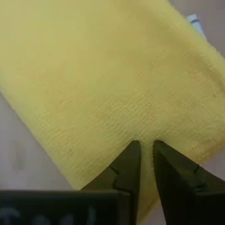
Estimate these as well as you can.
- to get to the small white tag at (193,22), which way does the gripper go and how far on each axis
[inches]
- right 1.1 inches, up 2.5 inches and forward 1.2 inches
